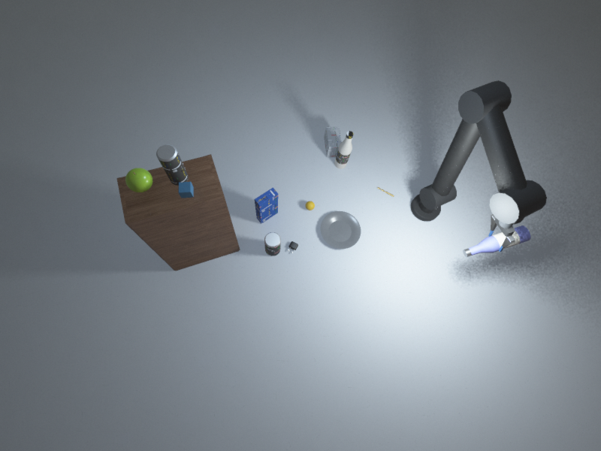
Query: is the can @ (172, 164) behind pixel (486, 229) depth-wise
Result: no
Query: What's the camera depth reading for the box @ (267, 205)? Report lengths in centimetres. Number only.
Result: 139
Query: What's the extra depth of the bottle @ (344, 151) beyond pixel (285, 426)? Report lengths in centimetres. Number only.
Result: 30
